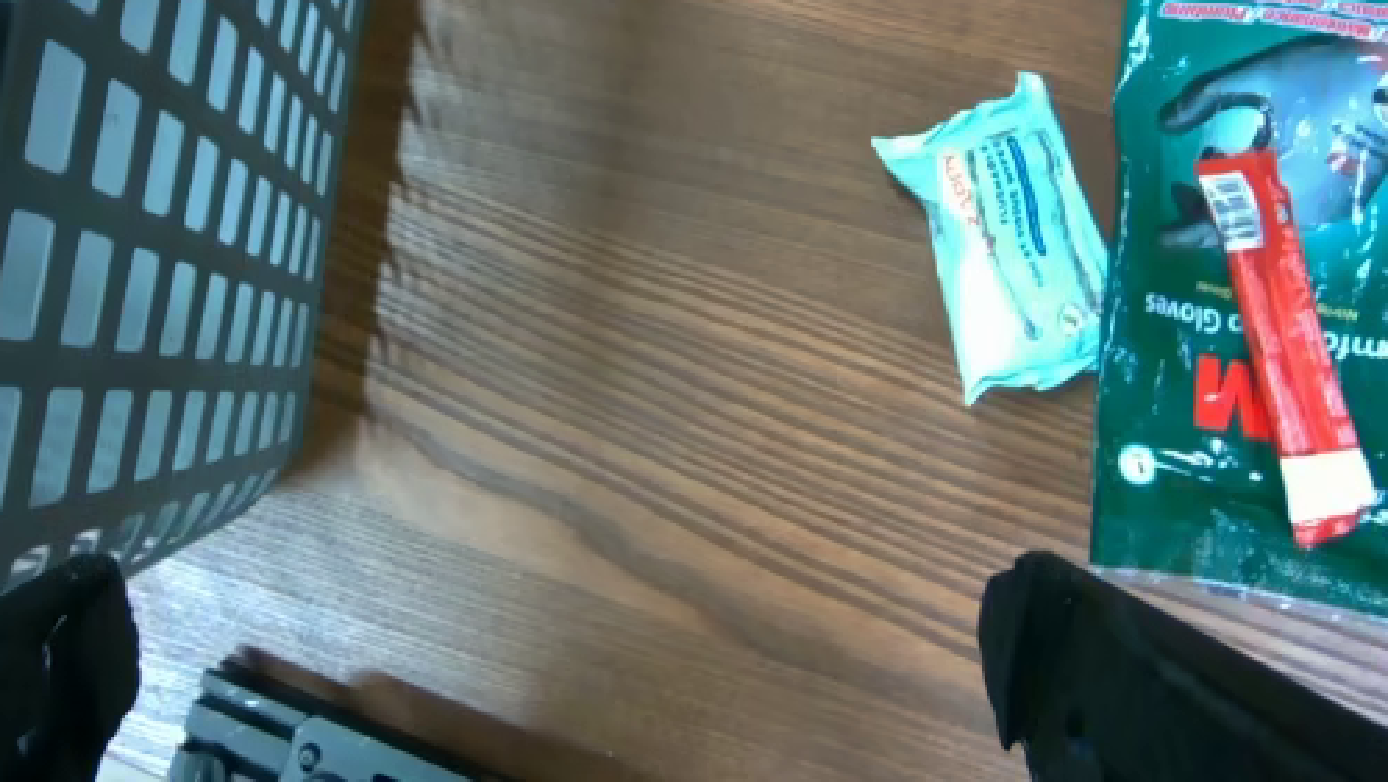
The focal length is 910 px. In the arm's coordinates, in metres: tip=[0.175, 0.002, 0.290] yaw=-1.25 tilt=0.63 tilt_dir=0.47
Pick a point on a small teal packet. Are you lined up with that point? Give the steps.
Small teal packet: pixel (988, 173)
Spot straight below the gripper: (643, 474)
Error right in the image ≈ 0.141 m
Error up in the image ≈ 0.122 m
Image right, in the arm's axes = (cos(yaw), sin(yaw)) = (cos(-1.25), sin(-1.25)) = (0.315, -0.949)
Image up, in the arm's axes = (-sin(yaw), cos(yaw)) = (0.949, 0.315)
Move = error right · image right + error up · image up = 0.141 · (0.315, -0.949) + 0.122 · (0.949, 0.315) = (0.160, -0.095) m
Goal = tip + move = (0.175, 0.002) + (0.160, -0.095) = (0.335, -0.093) m
Distance to move = √(0.160² + (-0.095)²) = 0.186 m
Lined up (within 0.02 m)? 0.186 ≥ 0.02, so no
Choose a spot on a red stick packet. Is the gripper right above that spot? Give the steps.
Red stick packet: pixel (1328, 480)
Spot straight below the gripper: (643, 474)
Error right in the image ≈ 0.264 m
Error up in the image ≈ 0.002 m
Image right, in the arm's axes = (cos(yaw), sin(yaw)) = (cos(-1.25), sin(-1.25)) = (0.315, -0.949)
Image up, in the arm's axes = (-sin(yaw), cos(yaw)) = (0.949, 0.315)
Move = error right · image right + error up · image up = 0.264 · (0.315, -0.949) + 0.002 · (0.949, 0.315) = (0.085, -0.250) m
Goal = tip + move = (0.175, 0.002) + (0.085, -0.250) = (0.260, -0.248) m
Distance to move = √(0.085² + (-0.250)²) = 0.264 m
Lined up (within 0.02 m)? 0.264 ≥ 0.02, so no
